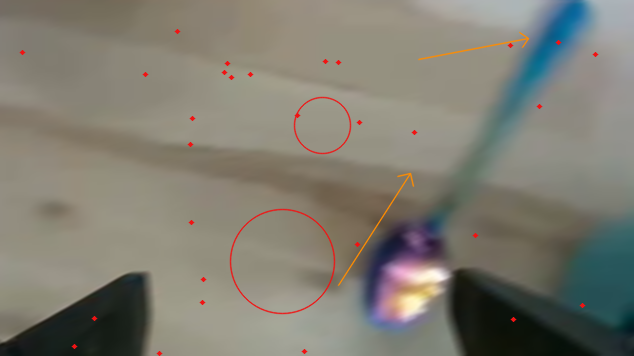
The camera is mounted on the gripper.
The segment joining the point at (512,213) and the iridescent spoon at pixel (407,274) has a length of 60 millimetres.
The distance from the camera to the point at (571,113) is 266 millimetres.
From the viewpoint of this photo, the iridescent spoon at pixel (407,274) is 249 millimetres away.
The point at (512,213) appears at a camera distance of 263 millimetres.
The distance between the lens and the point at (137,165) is 269 millimetres.
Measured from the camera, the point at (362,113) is 269 millimetres away.
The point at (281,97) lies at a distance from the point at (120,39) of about 92 millimetres.
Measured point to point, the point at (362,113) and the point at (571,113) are 99 millimetres apart.
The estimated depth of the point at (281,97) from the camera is 270 millimetres.
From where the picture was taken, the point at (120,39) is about 273 millimetres away.
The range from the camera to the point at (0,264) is 266 millimetres.
